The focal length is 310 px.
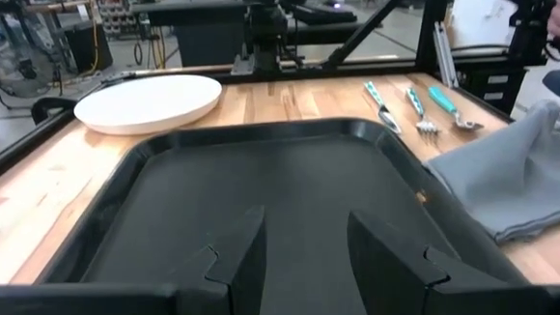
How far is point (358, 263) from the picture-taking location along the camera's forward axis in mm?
92

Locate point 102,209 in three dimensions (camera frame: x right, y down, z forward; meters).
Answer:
(-0.183, 0.054, 0.319)

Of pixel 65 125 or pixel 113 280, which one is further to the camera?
pixel 65 125

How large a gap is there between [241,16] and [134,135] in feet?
2.230

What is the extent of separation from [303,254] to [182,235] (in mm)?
116

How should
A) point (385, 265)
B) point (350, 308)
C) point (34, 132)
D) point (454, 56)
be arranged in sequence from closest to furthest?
point (385, 265)
point (350, 308)
point (34, 132)
point (454, 56)

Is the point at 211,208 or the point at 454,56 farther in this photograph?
the point at 454,56

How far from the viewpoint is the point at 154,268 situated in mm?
261

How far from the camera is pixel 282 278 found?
0.808 feet

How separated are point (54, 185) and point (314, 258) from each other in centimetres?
33.3

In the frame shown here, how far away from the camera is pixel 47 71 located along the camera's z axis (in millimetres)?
3278

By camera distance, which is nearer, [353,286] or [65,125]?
[353,286]

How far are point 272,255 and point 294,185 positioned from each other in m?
0.104

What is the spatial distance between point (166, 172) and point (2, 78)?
3862 millimetres

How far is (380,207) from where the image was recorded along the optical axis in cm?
31.4

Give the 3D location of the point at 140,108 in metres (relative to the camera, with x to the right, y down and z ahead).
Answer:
(-0.265, -0.092, 0.593)

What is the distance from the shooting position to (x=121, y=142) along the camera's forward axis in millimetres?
474

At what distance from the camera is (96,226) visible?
29.9 centimetres

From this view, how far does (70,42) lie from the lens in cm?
346.4

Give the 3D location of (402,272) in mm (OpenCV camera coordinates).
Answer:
(26, 25, 66)

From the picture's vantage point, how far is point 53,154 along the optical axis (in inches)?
17.72

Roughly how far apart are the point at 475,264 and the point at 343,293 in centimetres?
11.1

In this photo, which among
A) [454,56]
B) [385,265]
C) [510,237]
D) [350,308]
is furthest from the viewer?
[454,56]
